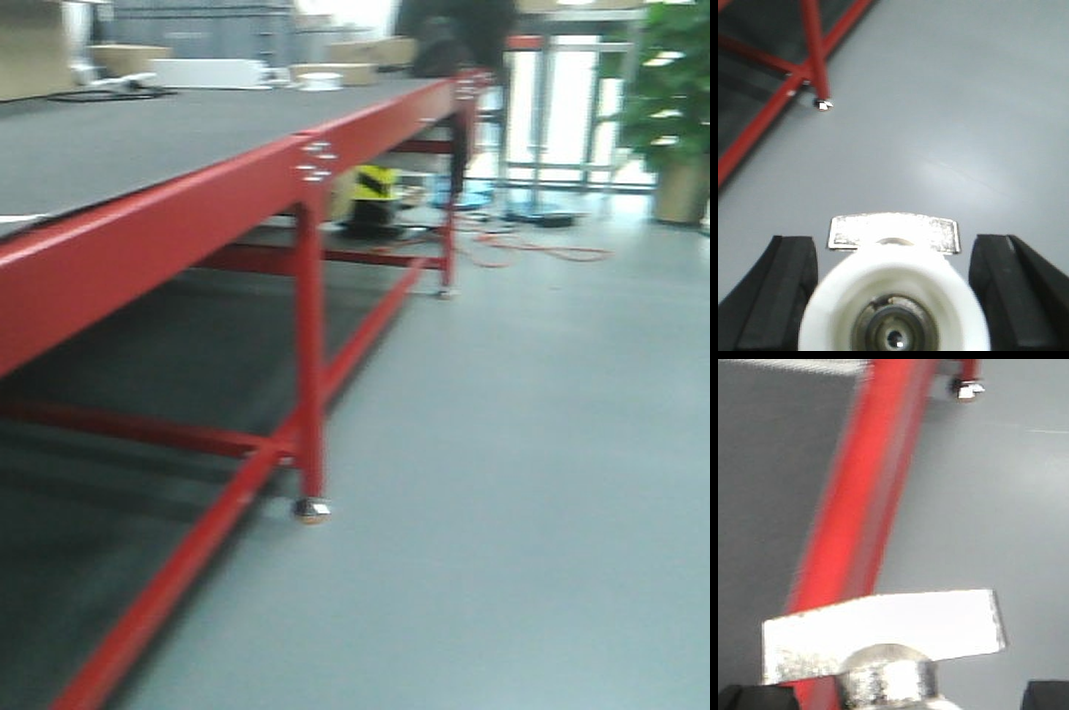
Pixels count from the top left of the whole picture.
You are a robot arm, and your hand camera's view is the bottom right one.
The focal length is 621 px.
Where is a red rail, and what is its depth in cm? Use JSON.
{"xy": [866, 487], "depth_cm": 49.8}
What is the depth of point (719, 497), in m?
0.501
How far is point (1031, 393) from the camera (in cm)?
149.8
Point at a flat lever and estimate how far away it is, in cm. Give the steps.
Position in the image: (884, 635)
Edge pixels: (762, 647), (999, 615)
Size in pixels = sqrt((999 - 762)^2 + (647 - 615)^2) = 239 px
Physical size: about 5.2 cm
Depth = focal length * physical size / size in pixels = 621 * 5.2 / 239 = 13.5 cm
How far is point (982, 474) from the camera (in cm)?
142.7
